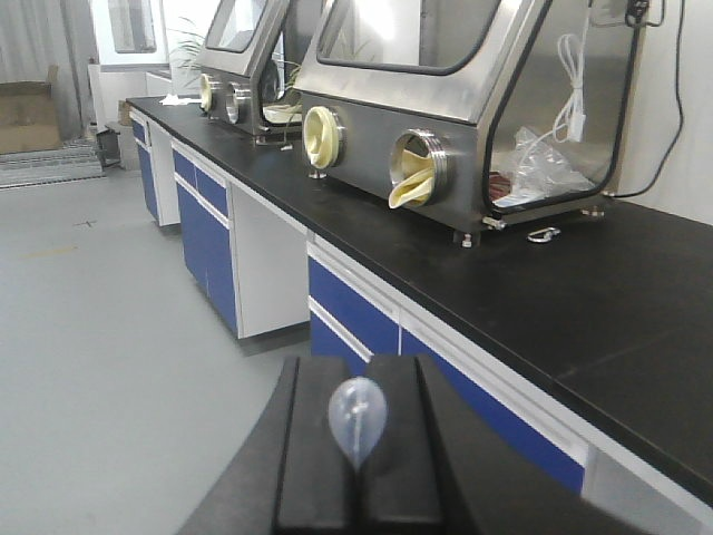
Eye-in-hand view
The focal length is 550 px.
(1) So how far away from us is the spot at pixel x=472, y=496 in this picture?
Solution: The camera is 7.2 cm from the spot at pixel x=472, y=496.
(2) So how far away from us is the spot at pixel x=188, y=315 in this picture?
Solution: The camera is 237.0 cm from the spot at pixel x=188, y=315.
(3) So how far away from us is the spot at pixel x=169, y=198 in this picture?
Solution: The camera is 316.1 cm from the spot at pixel x=169, y=198.
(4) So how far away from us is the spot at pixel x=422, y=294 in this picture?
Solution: The camera is 86.5 cm from the spot at pixel x=422, y=294.
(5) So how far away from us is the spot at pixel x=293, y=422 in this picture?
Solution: The camera is 9.3 cm from the spot at pixel x=293, y=422.
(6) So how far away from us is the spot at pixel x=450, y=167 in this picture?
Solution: The camera is 101.2 cm from the spot at pixel x=450, y=167.
